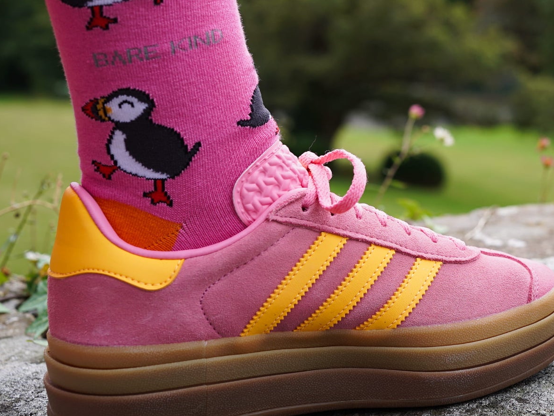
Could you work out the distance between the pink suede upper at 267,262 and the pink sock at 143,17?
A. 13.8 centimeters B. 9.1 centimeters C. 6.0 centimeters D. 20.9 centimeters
A

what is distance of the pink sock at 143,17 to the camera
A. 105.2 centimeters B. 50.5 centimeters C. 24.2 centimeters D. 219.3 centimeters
B

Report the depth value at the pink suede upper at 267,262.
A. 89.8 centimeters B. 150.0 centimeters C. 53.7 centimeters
C

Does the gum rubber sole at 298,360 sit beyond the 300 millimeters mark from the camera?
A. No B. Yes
B

